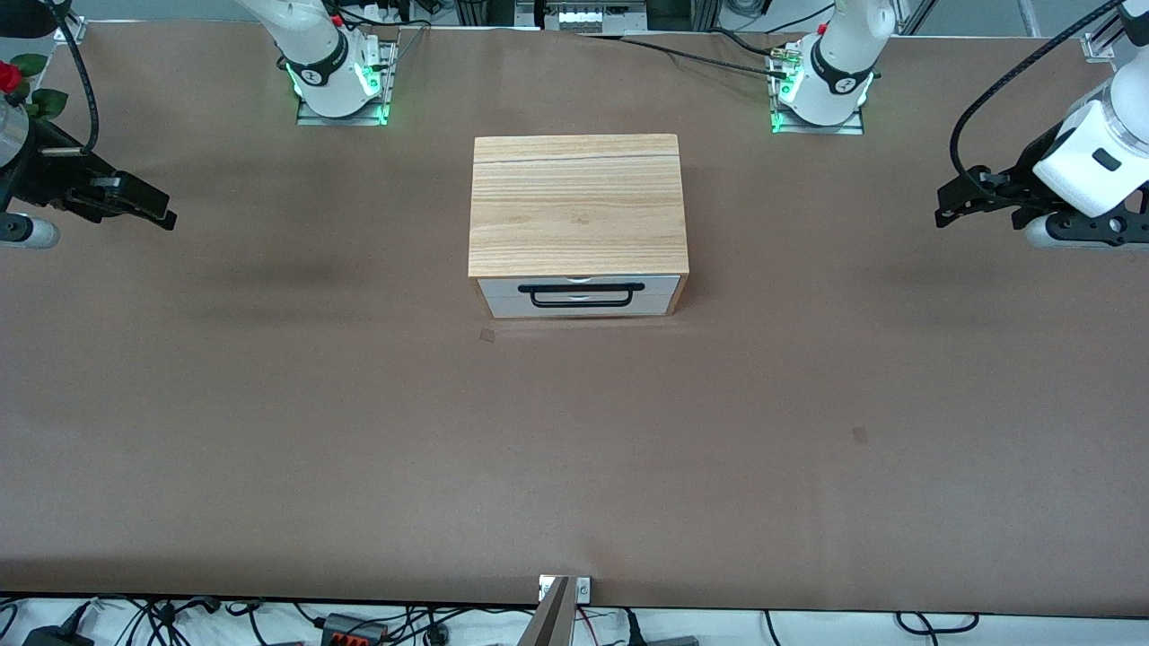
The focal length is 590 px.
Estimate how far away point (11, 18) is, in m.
0.446
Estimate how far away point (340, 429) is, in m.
1.052
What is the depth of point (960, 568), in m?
0.978
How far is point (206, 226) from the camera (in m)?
1.188
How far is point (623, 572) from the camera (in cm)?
97.4
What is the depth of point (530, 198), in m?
0.960
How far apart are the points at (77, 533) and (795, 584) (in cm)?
121.6
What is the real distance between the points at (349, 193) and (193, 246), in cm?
32.3
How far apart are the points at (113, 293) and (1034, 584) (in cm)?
173.8
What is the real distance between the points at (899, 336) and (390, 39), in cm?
125.8
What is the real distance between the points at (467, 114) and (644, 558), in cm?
96.6
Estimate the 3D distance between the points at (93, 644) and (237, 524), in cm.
27.6
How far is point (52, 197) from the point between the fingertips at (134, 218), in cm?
12.6
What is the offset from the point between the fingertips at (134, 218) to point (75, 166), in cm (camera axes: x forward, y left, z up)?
-12.0, -3.2, 3.0
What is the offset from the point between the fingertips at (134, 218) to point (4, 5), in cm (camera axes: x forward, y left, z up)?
-26.7, -10.4, 11.1
